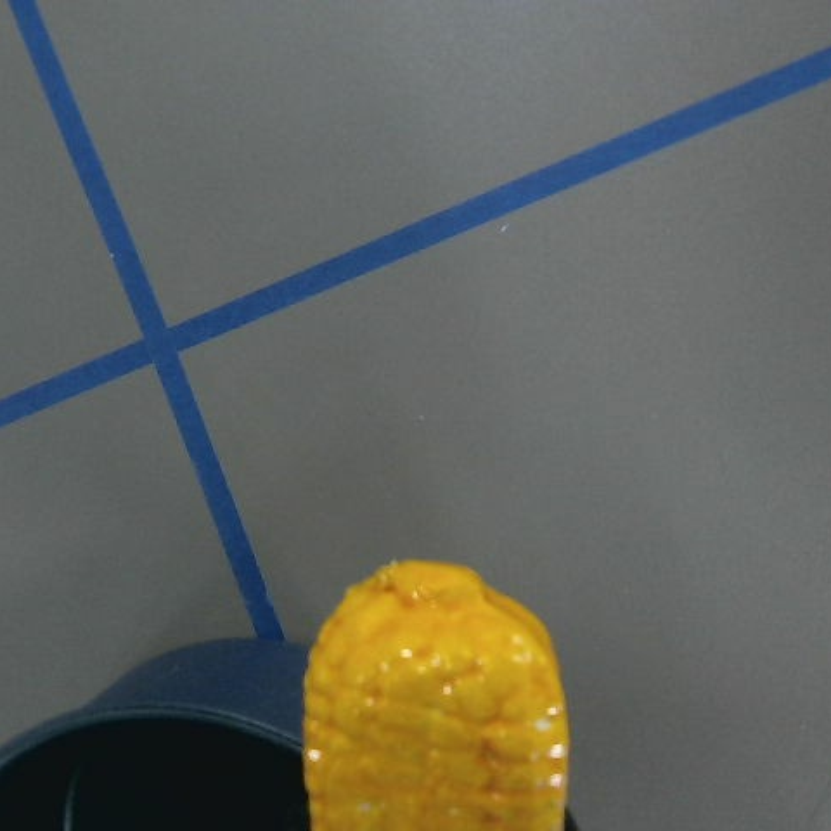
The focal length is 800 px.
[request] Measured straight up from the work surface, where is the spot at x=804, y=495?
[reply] 0.0 inches
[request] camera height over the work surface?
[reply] 11.4 inches
